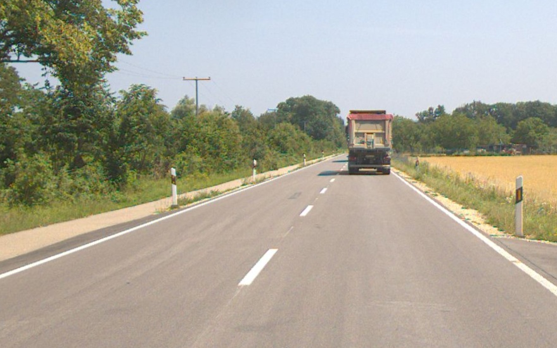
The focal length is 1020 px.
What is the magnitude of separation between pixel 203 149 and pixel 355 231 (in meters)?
49.0

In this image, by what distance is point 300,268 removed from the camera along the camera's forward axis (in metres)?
13.0

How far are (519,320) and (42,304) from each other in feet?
16.3

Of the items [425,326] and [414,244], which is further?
[414,244]

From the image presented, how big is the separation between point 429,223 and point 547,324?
11862 mm

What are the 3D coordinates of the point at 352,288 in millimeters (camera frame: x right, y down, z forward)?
(798, 1188, 11108)

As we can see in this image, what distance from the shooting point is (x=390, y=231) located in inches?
733

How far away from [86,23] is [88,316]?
27.2m

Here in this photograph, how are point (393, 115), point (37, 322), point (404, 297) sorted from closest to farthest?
point (37, 322) < point (404, 297) < point (393, 115)

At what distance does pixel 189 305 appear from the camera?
10.2 m

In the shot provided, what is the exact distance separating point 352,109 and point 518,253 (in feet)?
176

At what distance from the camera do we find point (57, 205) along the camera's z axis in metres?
29.5

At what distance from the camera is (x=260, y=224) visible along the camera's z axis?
20656mm

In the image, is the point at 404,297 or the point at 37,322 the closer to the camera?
the point at 37,322

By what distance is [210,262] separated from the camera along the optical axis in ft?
48.0

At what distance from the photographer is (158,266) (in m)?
14.1

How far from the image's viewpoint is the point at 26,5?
33.5 metres

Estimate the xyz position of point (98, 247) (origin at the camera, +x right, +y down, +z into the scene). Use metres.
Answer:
(-2.96, 1.16, 17.38)

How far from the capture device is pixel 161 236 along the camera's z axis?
63.2ft

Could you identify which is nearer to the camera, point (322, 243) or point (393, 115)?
point (322, 243)

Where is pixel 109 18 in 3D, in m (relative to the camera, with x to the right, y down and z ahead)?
(-6.46, -5.71, 40.07)

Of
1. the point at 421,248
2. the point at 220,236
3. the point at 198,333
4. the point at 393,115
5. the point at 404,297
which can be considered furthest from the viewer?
the point at 393,115

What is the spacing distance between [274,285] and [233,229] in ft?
28.3
